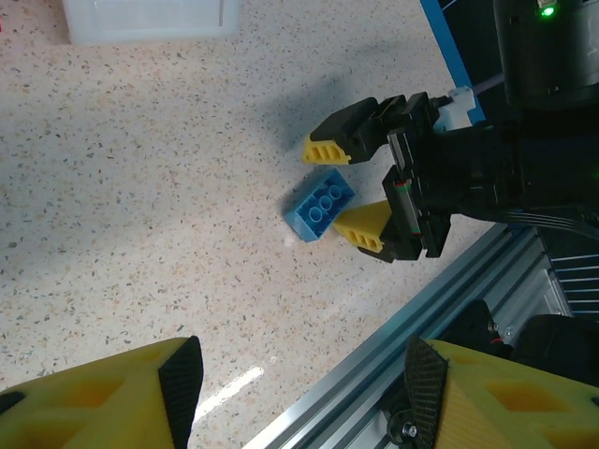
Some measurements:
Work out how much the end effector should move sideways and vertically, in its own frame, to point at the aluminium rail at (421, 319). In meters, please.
0.124 to the right, 0.192 down
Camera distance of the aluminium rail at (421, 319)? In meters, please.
0.385
